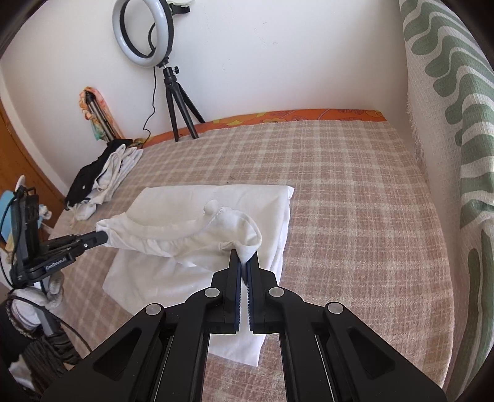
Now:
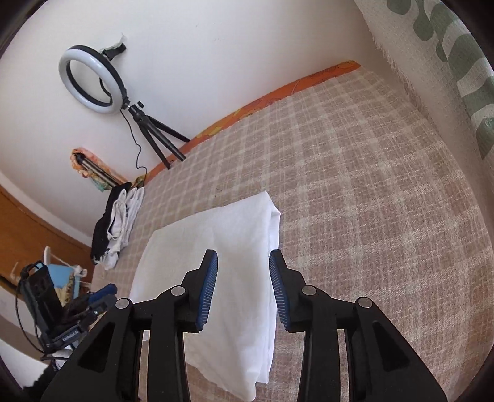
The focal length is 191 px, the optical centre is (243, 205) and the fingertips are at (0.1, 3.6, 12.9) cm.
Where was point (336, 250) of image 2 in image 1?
[334, 259]
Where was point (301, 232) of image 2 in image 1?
[308, 237]
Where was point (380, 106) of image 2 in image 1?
[393, 160]
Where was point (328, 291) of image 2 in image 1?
[323, 291]
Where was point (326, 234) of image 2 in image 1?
[328, 245]
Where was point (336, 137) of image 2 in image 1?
[351, 171]
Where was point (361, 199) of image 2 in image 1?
[361, 226]
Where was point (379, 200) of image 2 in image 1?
[375, 231]
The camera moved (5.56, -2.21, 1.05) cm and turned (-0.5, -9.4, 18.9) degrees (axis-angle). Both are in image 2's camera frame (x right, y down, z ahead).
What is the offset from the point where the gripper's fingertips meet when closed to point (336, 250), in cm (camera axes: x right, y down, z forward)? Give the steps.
Match in image 1: (334, 259)
Lens distortion: too large to triangulate
Estimated depth ≈ 15.0 cm
Right of the camera ≈ 8.1 cm
Down from the camera ≈ 3.9 cm
From the fingertips = (right, down, depth) - fingertips = (8.1, 3.9, 15.0) - (0.1, 3.6, 12.9) = (8.0, 0.3, 2.1) cm
Would the fingertips close on that exact spot? no
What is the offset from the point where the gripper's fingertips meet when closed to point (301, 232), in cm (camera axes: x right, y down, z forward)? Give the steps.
Match in image 1: (308, 237)
Lens distortion: small
Without the rotation = (308, 237) rotated by (0.5, 9.4, -18.9) degrees = (352, 208)
Disparity in x = 352 - 301 = 51 px
Pixels from centre = 352 - 243 = 109 px
Depth = (focal length × move right - pixels from centre × move ahead) / disparity = (191 × 5.56 - 109 × 1.05) / 51 = (1061.96 - 114.45) / 51 = 947.51 / 51 = 18.6 cm
Right of the camera ≈ 5.9 cm
Down from the camera ≈ 2.7 cm
From the fingertips = (right, down, depth) - fingertips = (5.9, 2.7, 18.6) - (0.1, 3.6, 12.9) = (5.8, -0.9, 5.7) cm
Would the fingertips close on that exact spot? no
